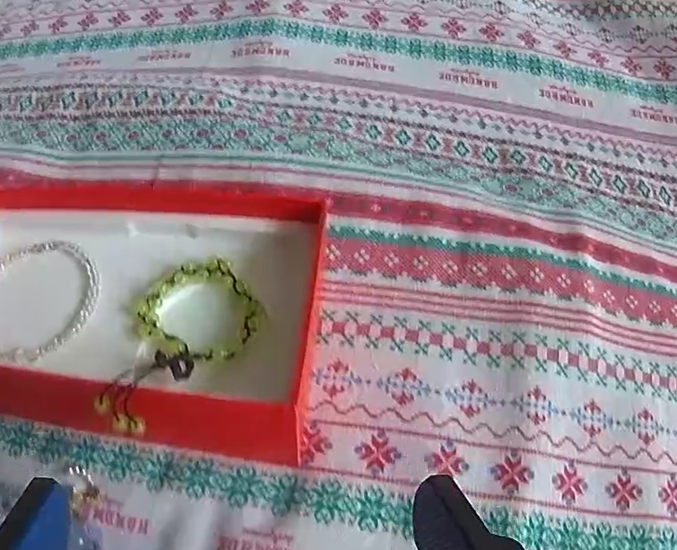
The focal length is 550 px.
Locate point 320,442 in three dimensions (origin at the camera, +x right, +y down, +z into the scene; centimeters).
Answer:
(-0.6, 6.9, 22.2)

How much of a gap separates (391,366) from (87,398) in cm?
13.0

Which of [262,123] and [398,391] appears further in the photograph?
[262,123]

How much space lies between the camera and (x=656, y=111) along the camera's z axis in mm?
350

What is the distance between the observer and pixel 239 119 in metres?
0.310

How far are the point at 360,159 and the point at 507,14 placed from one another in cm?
20.5

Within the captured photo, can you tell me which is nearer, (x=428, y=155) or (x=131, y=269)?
(x=131, y=269)

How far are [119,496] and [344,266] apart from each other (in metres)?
0.152

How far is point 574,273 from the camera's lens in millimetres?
267

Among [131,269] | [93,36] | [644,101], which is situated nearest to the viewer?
[131,269]

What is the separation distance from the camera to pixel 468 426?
0.227 metres

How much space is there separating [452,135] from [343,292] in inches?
5.48

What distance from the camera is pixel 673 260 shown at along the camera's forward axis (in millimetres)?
287

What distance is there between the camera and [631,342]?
9.99 inches

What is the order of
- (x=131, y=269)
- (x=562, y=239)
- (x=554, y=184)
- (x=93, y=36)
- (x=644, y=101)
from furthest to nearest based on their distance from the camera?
(x=93, y=36)
(x=644, y=101)
(x=554, y=184)
(x=562, y=239)
(x=131, y=269)

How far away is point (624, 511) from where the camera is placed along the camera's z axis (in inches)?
8.07

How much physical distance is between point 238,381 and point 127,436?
0.208ft

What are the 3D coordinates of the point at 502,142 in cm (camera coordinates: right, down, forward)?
(10.7, -8.6, 33.8)

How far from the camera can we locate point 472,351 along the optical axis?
0.816 feet

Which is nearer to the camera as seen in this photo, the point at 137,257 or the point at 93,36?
the point at 137,257

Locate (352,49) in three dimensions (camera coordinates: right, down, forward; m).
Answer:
(0.015, -0.160, 0.372)

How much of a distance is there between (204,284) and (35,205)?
98 mm

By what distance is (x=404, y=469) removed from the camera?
215 millimetres
